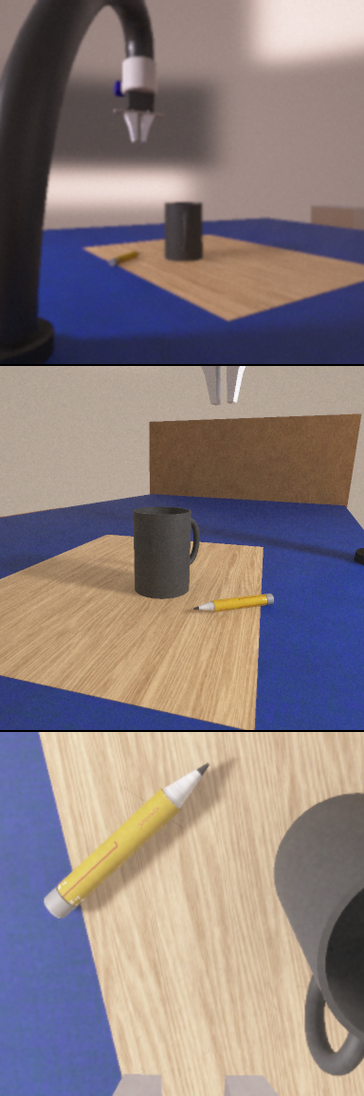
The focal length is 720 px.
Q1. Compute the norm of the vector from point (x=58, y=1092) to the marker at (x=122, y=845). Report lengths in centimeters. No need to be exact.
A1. 16 cm

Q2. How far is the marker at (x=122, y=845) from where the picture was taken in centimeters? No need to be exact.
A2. 35 cm

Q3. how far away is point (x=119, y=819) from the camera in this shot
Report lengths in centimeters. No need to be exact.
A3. 36 cm

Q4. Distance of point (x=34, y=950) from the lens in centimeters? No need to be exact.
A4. 39 cm

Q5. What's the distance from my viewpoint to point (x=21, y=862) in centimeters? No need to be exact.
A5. 37 cm

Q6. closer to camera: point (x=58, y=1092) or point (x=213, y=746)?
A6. point (x=213, y=746)

